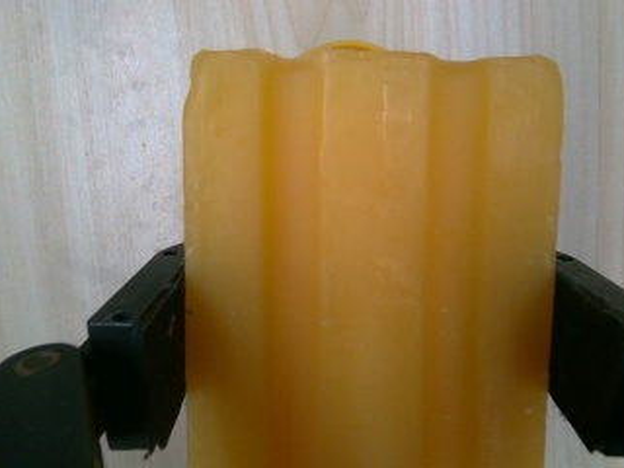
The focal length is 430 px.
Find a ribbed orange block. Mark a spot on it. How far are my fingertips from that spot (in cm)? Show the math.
Where the fingertips would meet: at (350, 258), depth ≈ 11.2 cm
Ribbed orange block: at (371, 170), depth ≈ 6.9 cm
Forward = object depth - fingertip depth = 6.9 - 11.2 = -4.3 cm
Right of the fingertips ≈ 0.0 cm
Down from the fingertips ≈ -1.7 cm
Straight-line distance = √(forward² + right² + down²) = √((-4.3)² + 0.0² + (-1.7)²) = 4.6 cm
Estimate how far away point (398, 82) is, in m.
0.07
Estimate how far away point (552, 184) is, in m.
0.07
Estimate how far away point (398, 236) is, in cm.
7.1
